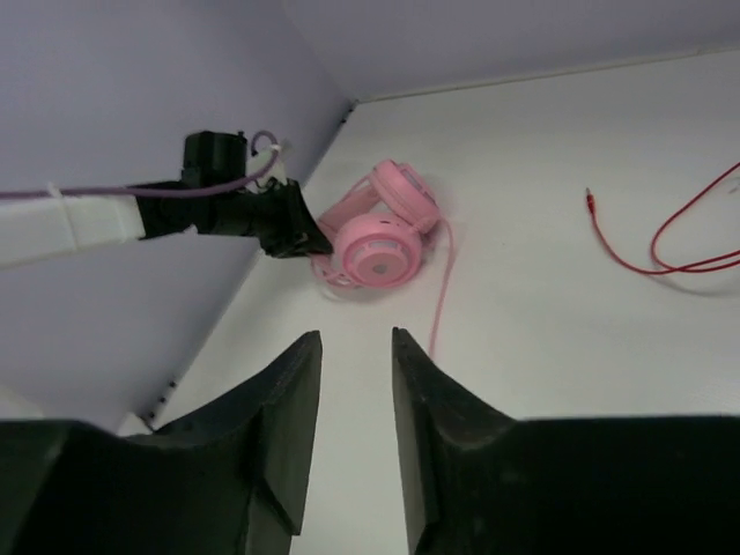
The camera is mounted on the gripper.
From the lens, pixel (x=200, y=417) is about three inches away.
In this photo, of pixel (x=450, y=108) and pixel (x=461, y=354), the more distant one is pixel (x=450, y=108).
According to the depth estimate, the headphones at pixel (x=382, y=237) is twenty inches from the camera.
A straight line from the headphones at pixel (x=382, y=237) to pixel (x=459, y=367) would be seven inches long.
